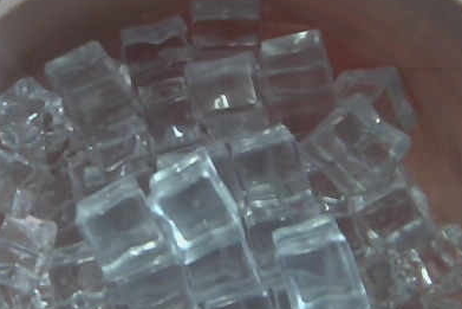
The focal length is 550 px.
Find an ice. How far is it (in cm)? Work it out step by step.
Location: (321, 282)
Opposite edges: (282, 282), (355, 260)
Size in pixels = √((355 - 282)² + (282 - 260)²) = 76 px
Physical size ≈ 2.3 cm
Depth = focal length · physical size / size in pixels = 550 · 2.3 / 76 = 16.6 cm
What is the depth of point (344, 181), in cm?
18.0
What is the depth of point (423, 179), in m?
0.191
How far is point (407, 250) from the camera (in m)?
0.187
